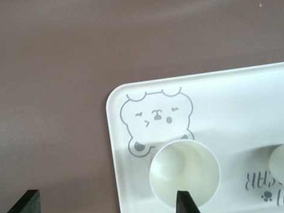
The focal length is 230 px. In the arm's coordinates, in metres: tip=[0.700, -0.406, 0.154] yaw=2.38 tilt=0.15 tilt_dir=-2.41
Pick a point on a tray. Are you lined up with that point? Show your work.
Tray: at (211, 98)
Going straight down, the gripper lands at: (114, 167)
Gap right in the picture ~ 0.139 m
Gap up in the picture ~ 0.096 m
Picture right, in the arm's axes = (cos(yaw), sin(yaw)) = (cos(2.38), sin(2.38)) = (-0.724, 0.690)
Picture up, in the arm's axes = (-sin(yaw), cos(yaw)) = (-0.690, -0.724)
Move = gap right * picture right + gap up * picture up = 0.139 * (-0.724, 0.690) + 0.096 * (-0.690, -0.724) = (-0.167, 0.026) m
New position = tip + move = (0.700, -0.406) + (-0.167, 0.026) = (0.533, -0.380) m
Length of the move = sqrt((-0.167)**2 + 0.026**2) = 0.169 m
Lined up (within 0.02 m)? 0.169 >= 0.02, so no
